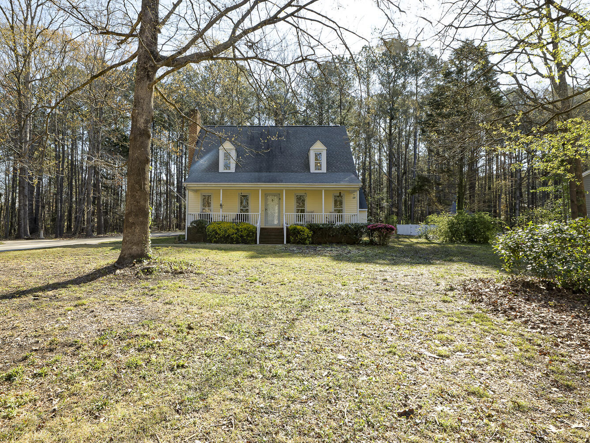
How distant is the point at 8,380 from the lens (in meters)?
2.48

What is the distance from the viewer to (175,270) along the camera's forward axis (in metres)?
6.77

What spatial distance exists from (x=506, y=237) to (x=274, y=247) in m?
8.74

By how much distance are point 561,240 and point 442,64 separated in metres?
4.04

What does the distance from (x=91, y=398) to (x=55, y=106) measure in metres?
6.53

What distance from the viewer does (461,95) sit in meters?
7.50

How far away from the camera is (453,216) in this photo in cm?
1697

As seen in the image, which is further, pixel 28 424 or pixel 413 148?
pixel 413 148

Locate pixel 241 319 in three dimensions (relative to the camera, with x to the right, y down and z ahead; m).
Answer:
(-0.76, 1.37, 4.10)

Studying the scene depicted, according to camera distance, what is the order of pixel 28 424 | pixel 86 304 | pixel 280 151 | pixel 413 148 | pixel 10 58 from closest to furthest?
pixel 28 424 < pixel 86 304 < pixel 10 58 < pixel 280 151 < pixel 413 148

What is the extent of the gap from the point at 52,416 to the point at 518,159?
38.4 m

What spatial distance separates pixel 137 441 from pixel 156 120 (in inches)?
1196

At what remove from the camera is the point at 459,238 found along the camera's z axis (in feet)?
55.3

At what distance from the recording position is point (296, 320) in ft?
13.5

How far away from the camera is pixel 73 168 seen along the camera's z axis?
29.0m

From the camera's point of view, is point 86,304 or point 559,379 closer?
point 559,379

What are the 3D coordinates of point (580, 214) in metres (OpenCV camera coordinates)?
(11.59, -0.28, 12.40)

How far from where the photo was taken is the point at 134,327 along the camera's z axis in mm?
3615

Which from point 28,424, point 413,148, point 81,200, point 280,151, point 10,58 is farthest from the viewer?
point 413,148

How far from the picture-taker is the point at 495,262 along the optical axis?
9519 mm

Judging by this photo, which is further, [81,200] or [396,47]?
[81,200]

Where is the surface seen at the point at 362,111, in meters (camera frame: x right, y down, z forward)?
(1.37, -2.26, 6.10)

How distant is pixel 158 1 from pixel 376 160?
33.9 metres
